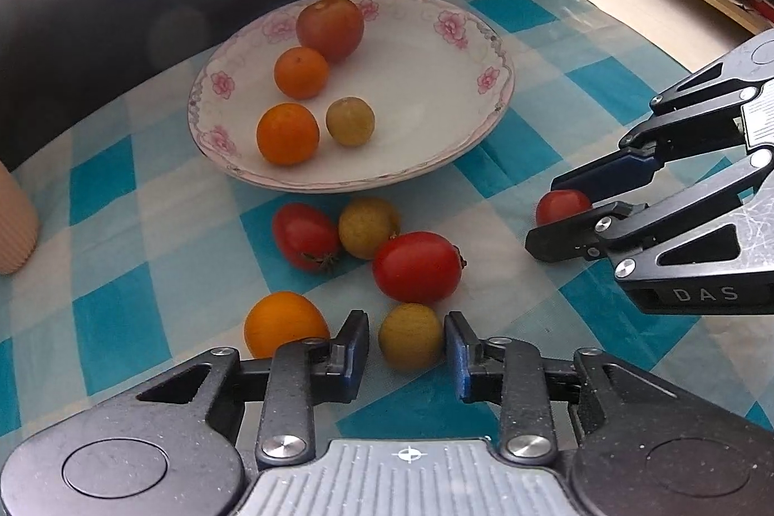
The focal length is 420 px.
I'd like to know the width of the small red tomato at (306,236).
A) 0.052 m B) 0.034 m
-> B
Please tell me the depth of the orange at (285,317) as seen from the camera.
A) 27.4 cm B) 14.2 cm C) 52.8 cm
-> B
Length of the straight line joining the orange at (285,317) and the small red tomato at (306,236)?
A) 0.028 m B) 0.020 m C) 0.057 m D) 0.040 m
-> D
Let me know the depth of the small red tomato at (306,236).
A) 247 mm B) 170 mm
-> B
